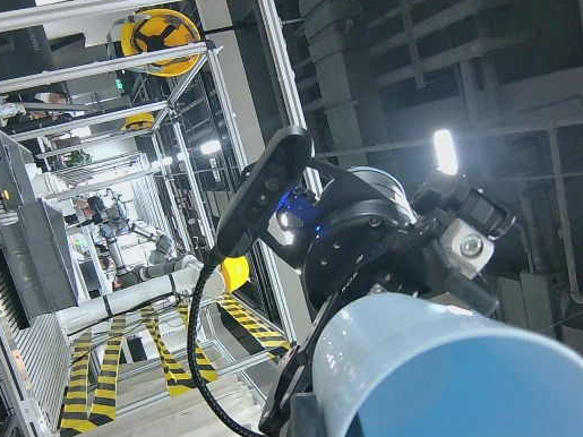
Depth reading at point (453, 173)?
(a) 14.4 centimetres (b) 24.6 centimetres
(b)
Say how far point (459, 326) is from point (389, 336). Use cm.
1.8 centimetres
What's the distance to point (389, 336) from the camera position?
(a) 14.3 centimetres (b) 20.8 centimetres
(a)
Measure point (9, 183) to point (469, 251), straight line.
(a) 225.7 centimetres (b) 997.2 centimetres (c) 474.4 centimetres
(a)
